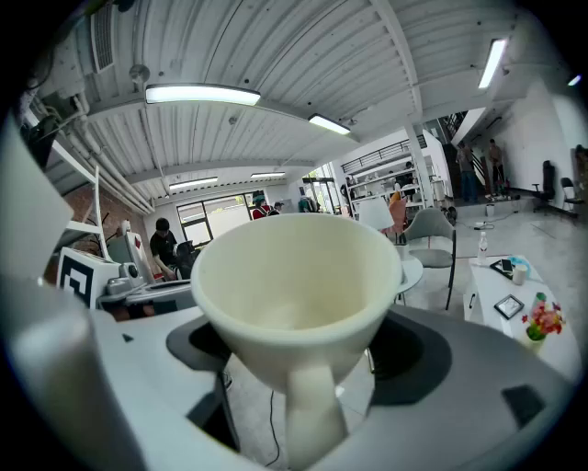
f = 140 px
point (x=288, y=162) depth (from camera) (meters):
4.10
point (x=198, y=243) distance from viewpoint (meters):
4.21
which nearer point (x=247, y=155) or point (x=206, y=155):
point (x=206, y=155)
